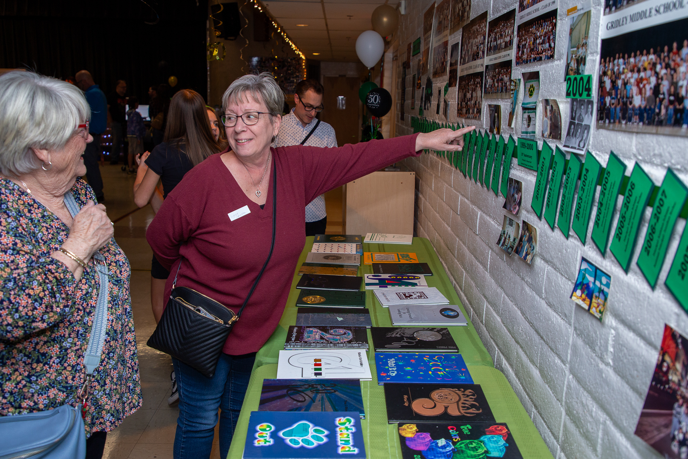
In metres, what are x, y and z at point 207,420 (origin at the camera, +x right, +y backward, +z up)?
(-0.46, -1.63, -0.64)

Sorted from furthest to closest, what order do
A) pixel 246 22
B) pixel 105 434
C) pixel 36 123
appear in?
pixel 246 22 → pixel 105 434 → pixel 36 123

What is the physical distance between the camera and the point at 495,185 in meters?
1.53

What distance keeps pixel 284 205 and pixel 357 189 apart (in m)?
1.84

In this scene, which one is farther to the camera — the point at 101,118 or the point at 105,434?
the point at 101,118

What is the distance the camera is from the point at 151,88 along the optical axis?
1034 cm

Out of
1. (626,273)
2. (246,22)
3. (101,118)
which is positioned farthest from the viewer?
(246,22)

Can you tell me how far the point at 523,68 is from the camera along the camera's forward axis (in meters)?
1.29

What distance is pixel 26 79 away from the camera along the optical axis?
1.10m

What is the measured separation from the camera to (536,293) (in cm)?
122

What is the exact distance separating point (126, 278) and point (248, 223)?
0.39 m

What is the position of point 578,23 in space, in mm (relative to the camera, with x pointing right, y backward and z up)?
(479, -981, 419)

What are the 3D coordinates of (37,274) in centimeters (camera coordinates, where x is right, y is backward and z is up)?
(-66, -103, -10)

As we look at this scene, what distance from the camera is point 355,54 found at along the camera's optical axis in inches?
505

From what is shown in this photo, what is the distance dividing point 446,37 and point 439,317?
143 cm

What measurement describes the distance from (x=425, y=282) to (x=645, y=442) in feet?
4.40

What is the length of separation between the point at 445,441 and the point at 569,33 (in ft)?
3.03

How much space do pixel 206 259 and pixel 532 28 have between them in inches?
45.4

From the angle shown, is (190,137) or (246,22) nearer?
(190,137)

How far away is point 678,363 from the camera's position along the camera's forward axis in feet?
2.24

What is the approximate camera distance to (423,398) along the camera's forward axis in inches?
48.5

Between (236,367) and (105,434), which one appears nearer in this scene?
(105,434)

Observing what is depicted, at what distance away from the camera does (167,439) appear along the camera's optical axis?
2303 millimetres
